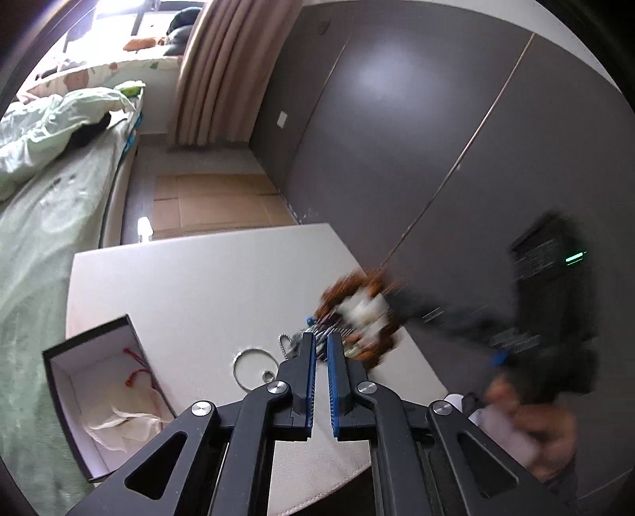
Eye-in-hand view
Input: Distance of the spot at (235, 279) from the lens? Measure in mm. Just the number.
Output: 296
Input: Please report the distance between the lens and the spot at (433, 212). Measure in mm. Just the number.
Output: 613
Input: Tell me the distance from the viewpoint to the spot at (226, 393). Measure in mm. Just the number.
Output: 205
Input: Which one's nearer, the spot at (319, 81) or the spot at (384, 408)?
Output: spot at (384, 408)
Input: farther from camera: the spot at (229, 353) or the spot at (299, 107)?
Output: spot at (299, 107)
